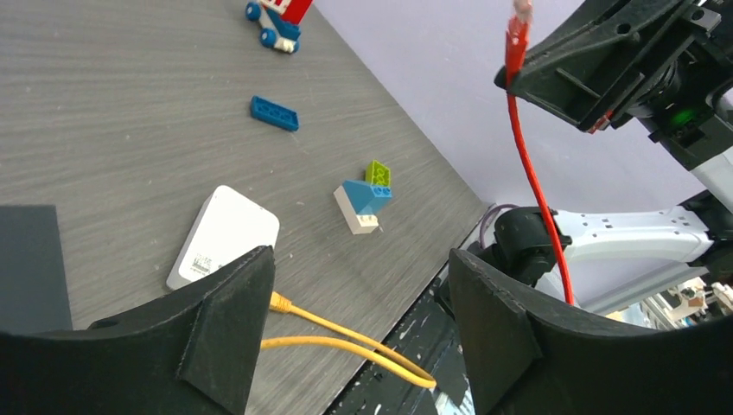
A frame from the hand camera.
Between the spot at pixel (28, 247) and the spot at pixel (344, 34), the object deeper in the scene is the spot at pixel (344, 34).
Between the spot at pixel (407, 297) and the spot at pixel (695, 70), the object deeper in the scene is the spot at pixel (407, 297).
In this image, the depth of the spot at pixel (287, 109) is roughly 50.8 centimetres.
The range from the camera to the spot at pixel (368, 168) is 55.8 centimetres.
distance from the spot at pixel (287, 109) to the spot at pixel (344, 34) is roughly 45.2 centimetres
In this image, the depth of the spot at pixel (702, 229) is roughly 46.7 centimetres.
